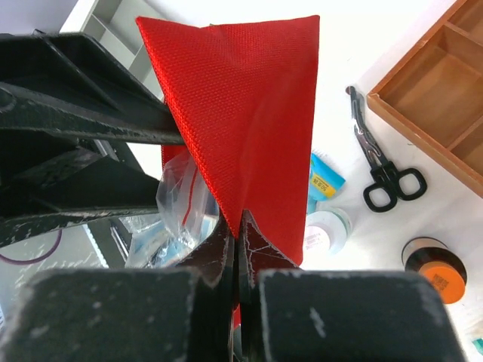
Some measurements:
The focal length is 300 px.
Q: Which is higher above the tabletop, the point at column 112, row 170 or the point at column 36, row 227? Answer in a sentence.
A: Of the point at column 112, row 170 and the point at column 36, row 227, the point at column 36, row 227 is higher.
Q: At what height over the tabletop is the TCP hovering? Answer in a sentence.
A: The tool tip's height over the tabletop is 8.8 in.
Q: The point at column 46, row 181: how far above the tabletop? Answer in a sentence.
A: The point at column 46, row 181 is 10.5 in above the tabletop.
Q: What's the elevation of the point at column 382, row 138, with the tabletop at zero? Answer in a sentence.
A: Relative to the tabletop, the height of the point at column 382, row 138 is 0.0 in.
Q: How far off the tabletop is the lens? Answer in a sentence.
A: The camera is 14.1 in above the tabletop.
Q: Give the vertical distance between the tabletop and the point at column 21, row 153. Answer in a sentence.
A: Relative to the tabletop, the height of the point at column 21, row 153 is 10.8 in.
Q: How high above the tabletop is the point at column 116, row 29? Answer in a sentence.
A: Relative to the tabletop, the height of the point at column 116, row 29 is 0.0 in.
